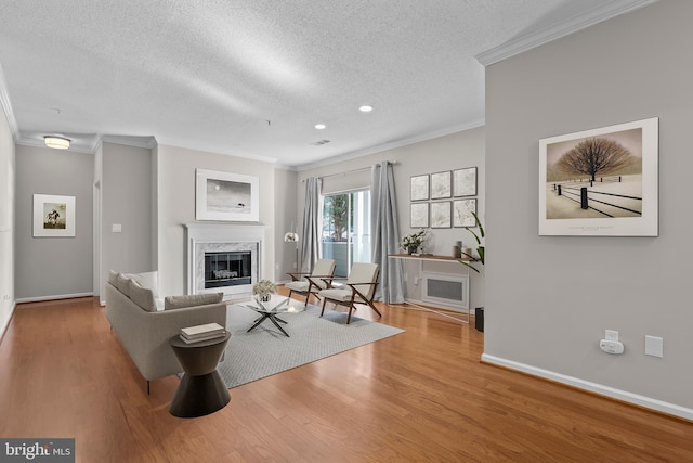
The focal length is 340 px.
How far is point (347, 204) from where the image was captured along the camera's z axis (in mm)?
7203

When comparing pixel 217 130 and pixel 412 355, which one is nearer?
pixel 412 355

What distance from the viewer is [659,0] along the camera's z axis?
2.29 m

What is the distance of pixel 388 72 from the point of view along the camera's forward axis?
340 cm

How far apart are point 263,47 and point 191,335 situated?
243 cm

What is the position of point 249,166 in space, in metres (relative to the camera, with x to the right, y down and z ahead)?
(-1.97, -1.32, 6.82)

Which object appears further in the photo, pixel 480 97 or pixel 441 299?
pixel 441 299

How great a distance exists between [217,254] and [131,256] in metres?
1.41

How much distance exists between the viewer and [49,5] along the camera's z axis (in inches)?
94.7

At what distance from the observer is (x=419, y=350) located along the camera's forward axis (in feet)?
11.6

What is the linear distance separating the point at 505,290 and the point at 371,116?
2900 mm

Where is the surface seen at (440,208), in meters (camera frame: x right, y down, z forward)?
(1.51, -0.37, 5.41)

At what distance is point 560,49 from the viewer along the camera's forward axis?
8.97 ft

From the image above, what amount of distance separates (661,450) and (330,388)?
6.81 feet

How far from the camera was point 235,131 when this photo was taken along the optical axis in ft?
17.6

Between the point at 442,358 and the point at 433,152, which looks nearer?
the point at 442,358

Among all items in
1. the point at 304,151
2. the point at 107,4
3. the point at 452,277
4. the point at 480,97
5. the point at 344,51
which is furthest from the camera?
the point at 304,151

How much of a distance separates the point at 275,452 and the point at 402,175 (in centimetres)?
487

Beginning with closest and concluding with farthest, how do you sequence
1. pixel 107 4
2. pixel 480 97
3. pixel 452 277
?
pixel 107 4
pixel 480 97
pixel 452 277

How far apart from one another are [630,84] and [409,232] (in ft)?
12.2

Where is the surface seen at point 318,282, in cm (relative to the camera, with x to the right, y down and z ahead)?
(-50, 92, 605)

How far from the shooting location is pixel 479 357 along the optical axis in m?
3.35

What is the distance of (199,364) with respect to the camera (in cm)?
232
